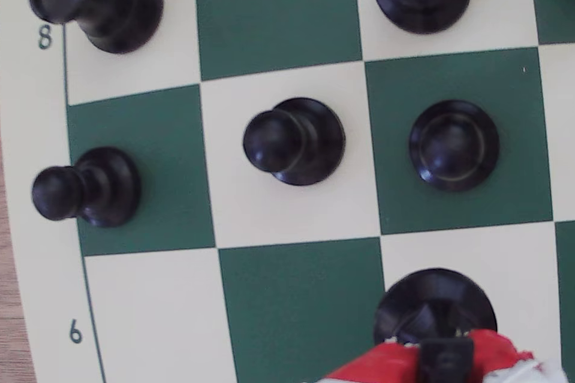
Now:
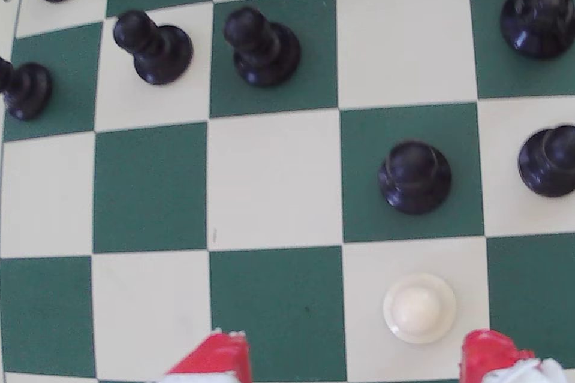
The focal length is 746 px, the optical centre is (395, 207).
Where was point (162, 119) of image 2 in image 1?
[314, 234]
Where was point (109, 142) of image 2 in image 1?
[240, 261]
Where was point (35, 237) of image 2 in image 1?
[153, 376]
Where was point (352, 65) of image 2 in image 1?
[568, 159]
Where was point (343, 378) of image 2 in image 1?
out of view
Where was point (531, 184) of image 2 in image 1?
out of view
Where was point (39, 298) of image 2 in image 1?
out of view
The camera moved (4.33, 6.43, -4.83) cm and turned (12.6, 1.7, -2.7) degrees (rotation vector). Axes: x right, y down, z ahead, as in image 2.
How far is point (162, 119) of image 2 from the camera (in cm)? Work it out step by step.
Match in image 1: (314, 234)
Lens distortion: too large to triangulate
Estimated depth ≈ 20.3 cm
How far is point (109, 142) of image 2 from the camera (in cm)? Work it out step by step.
Match in image 1: (240, 261)
Lens distortion: too large to triangulate
Estimated depth ≈ 20.3 cm
